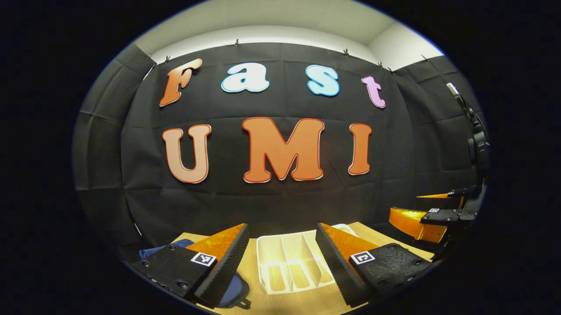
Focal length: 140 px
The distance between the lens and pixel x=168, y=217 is 57 centimeters.
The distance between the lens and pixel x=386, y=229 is 78 centimeters.
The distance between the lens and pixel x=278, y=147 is 61 centimeters.
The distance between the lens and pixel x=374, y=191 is 73 centimeters.
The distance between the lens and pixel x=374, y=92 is 67 centimeters.
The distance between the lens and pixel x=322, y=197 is 68 centimeters.
